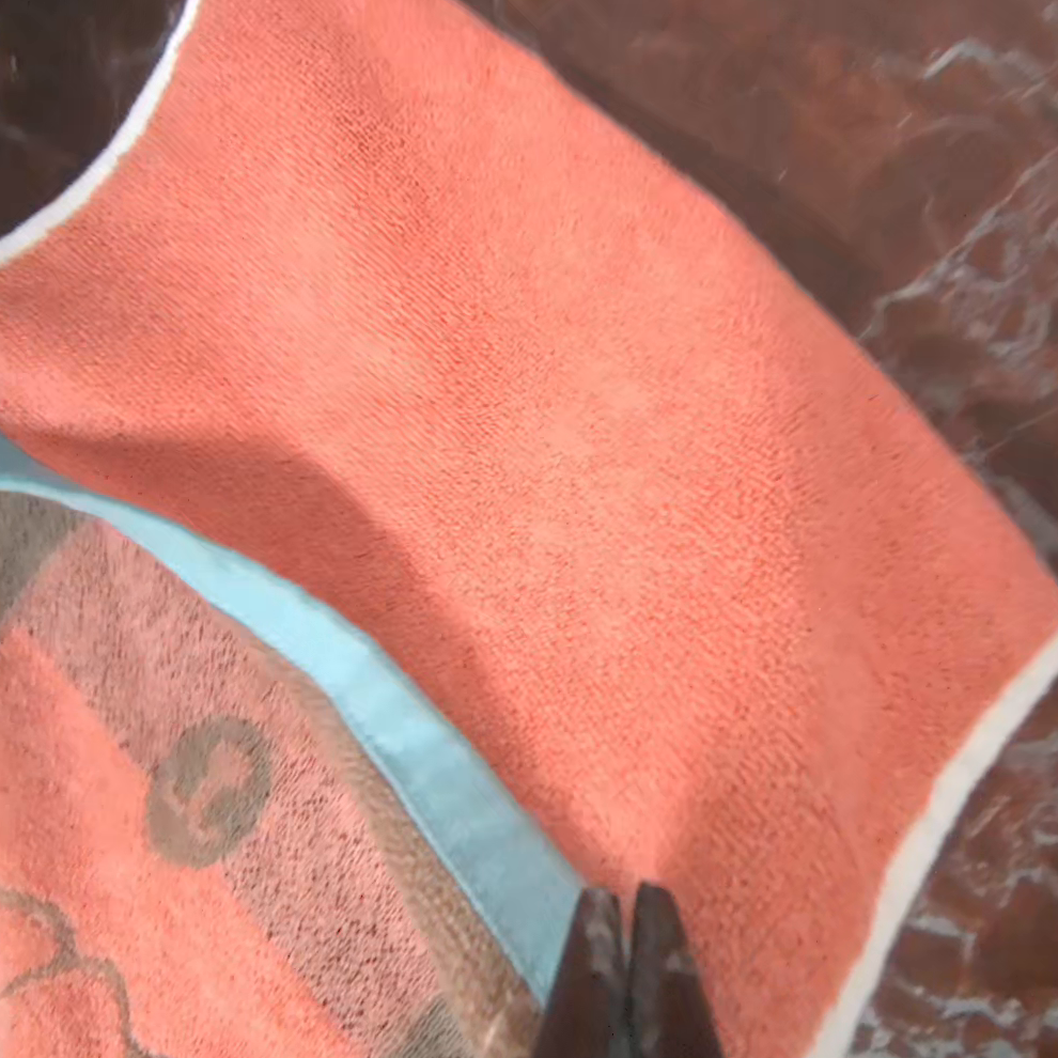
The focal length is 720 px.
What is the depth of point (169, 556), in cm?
16.6
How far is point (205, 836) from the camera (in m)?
0.20
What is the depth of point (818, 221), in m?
0.19
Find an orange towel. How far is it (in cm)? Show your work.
Pixel: (382, 325)
Edges: (134, 113), (937, 850)
Apparent size = √((937 - 134)² + (850 - 113)²) = 1090 px
Actual size ≈ 25.8 cm
Depth = focal length · actual size / apparent size = 720 · 25.8 / 1090 = 17.0 cm
